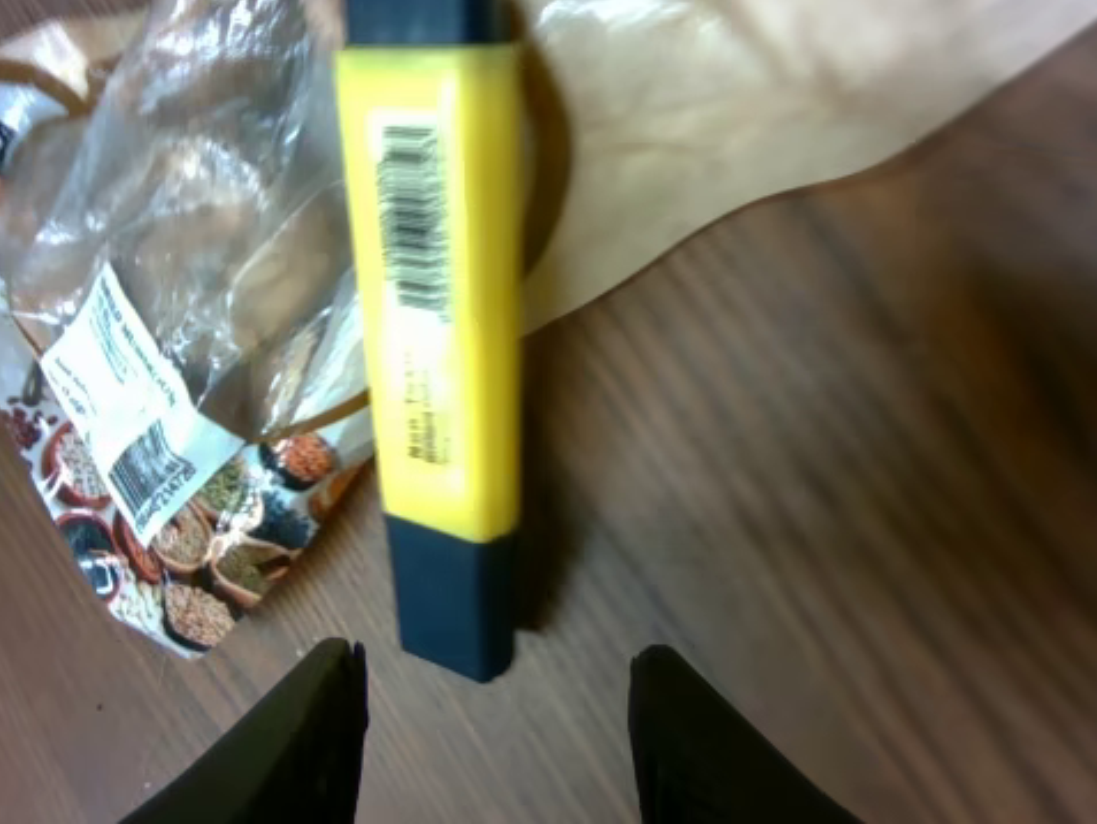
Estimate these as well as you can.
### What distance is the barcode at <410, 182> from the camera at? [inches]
4.2

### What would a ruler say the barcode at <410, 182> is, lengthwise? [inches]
1.0

